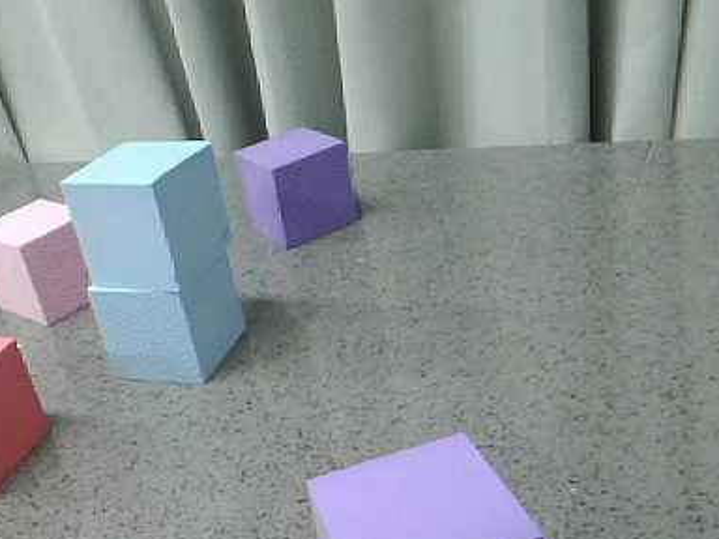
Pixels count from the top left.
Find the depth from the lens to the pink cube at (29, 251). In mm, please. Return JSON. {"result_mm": 593}
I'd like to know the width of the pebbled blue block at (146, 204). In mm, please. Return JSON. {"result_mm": 82}
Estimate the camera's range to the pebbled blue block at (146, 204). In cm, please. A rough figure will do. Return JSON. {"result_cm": 46}
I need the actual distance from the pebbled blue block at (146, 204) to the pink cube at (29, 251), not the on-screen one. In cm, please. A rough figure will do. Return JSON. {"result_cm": 16}
